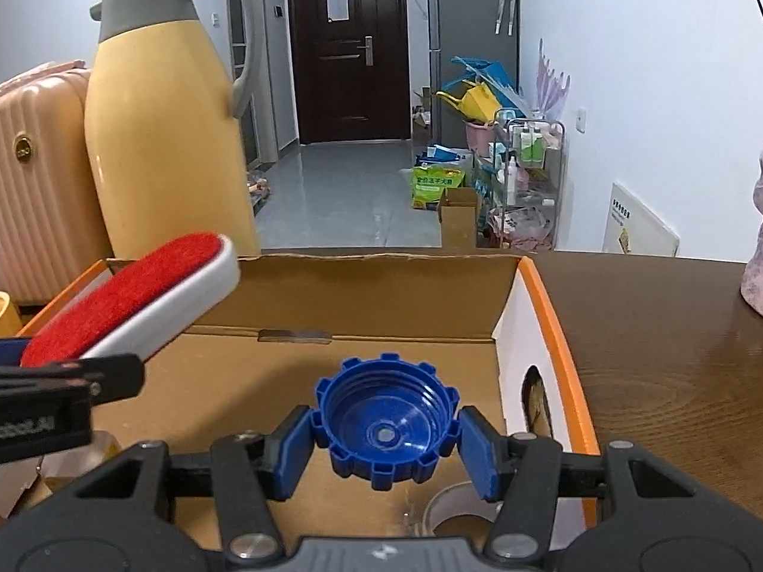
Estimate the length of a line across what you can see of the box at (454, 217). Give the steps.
True size ≈ 17.4 cm
Endpoints: (439, 217), (477, 219)
Size in the image = √((477 - 439)² + (219 - 217)²) = 38 px
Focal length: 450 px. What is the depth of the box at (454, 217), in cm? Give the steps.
Distance from the camera = focal length · true size / size in the image = 450 · 17.4 / 38 = 206.1 cm
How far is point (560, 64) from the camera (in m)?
1.605
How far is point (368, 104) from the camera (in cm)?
405.6
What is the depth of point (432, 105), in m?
2.667
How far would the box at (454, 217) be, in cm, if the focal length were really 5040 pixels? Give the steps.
Distance from the camera = focal length · true size / size in the image = 5040 · 17.4 / 38 = 2307.8 cm
